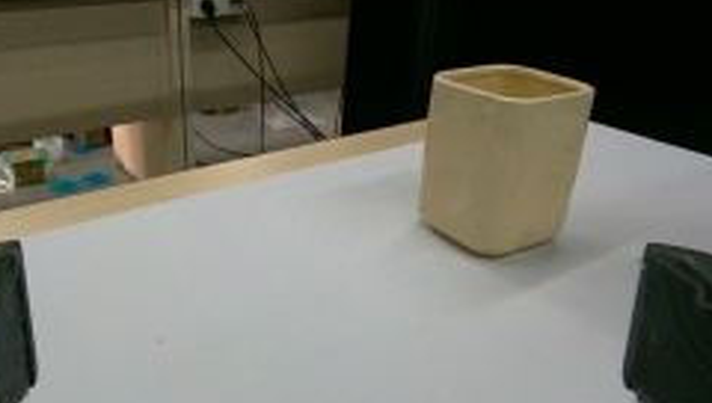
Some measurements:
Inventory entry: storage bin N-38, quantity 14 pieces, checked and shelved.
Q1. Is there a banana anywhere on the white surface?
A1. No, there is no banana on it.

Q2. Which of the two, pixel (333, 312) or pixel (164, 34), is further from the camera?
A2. Pixel (164, 34) lies farther out.

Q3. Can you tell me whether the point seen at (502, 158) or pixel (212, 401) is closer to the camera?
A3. Pixel (212, 401) is closer.

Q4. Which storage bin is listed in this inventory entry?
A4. Bin N-38

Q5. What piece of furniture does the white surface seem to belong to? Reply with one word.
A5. Table

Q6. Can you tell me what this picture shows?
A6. A cream-colored, open-topped container with rounded corners stands on a white surface between two dark gripper fingers, with cables and some clutter in the background.

